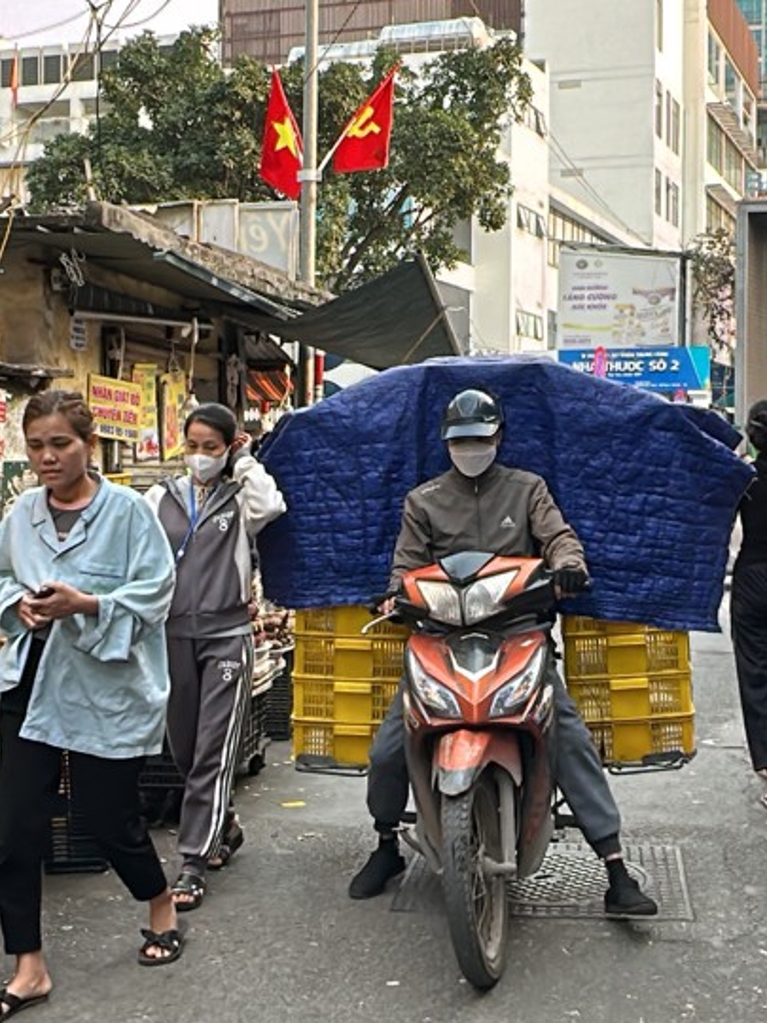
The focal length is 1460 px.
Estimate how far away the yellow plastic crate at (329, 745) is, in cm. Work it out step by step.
Endpoints: (291, 743), (370, 748)
Real size ~ 31.6 cm
Apparent size = sqrt((370 - 291)**2 + (748 - 743)**2) = 79 px
Distance = focal length * real size / apparent size = 1460 * 31.6 / 79 = 584.0 cm
